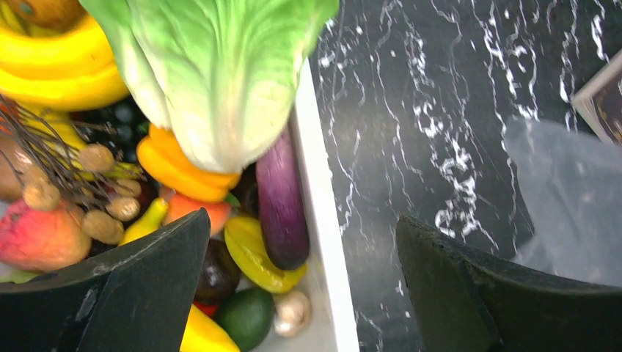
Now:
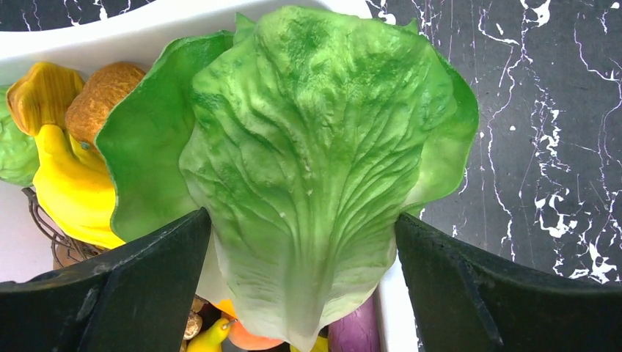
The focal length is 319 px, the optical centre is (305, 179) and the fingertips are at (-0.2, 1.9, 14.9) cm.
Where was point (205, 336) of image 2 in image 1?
[144, 217]
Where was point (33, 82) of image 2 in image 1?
out of view
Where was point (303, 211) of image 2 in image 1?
out of view
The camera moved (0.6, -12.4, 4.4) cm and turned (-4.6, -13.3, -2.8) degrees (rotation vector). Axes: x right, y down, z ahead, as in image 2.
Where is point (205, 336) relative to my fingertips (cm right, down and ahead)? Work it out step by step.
Match in image 1: (144, 217)
Lens distortion: small
With the camera's turn undone = (144, 217) rotated by (4.6, 13.3, 2.8) degrees = (228, 184)
Parallax in y = 184 - 336 = -152 px
Pixels from centre = 184 - 179 = 5 px
Depth = (focal length · move down - pixels from centre · move ahead) / parallax = (319 · (-12.4) - 5 · 4.4) / (-152) = (-3955.6 - 22) / (-152) = -3977.6 / (-152) = 26.2 cm
Right of the camera ≈ -8.4 cm
Down from the camera ≈ 13.1 cm
Offset = (right, down, depth) - fingertips = (-8.4, 13.1, 26.2) - (-0.2, 1.9, 14.9) = (-8.2, 11.2, 11.3) cm
Would closing now pinch that exact spot? no
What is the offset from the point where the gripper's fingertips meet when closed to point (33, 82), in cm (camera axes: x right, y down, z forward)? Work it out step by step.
Match in image 1: out of view, so can't triangulate
Estimated depth ≈ 19.0 cm
Right of the camera ≈ -16.5 cm
Down from the camera ≈ -5.9 cm
Offset = (right, down, depth) - fingertips = (-16.5, -5.9, 19.0) - (-0.2, 1.9, 14.9) = (-16.3, -7.8, 4.1) cm
Would closing now pinch that exact spot? no
